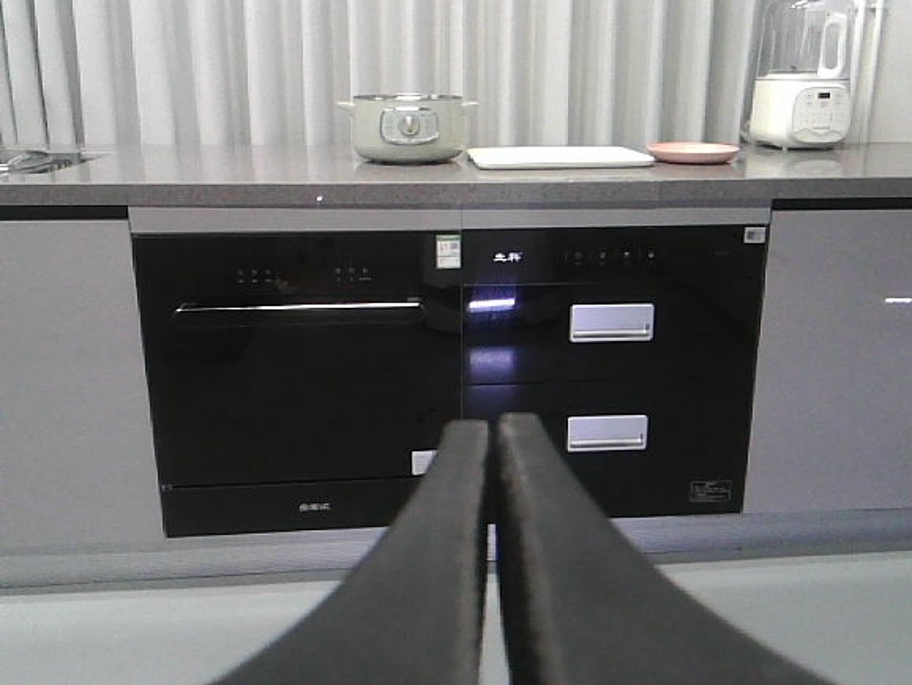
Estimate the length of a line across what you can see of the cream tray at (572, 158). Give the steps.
Actual size ≈ 39.0 cm
Endpoints: (469, 158), (655, 158)
Apparent size = 655 - 469 = 186 px
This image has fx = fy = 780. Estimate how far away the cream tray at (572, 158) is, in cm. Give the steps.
Distance from the camera = focal length · actual size / apparent size = 780 · 39.0 / 186 = 163.5 cm
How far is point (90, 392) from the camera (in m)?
1.450
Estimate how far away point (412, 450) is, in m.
1.551
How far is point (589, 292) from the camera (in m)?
1.494
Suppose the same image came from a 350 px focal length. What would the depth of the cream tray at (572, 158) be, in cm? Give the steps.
Distance from the camera = focal length · actual size / apparent size = 350 · 39.0 / 186 = 73.4 cm
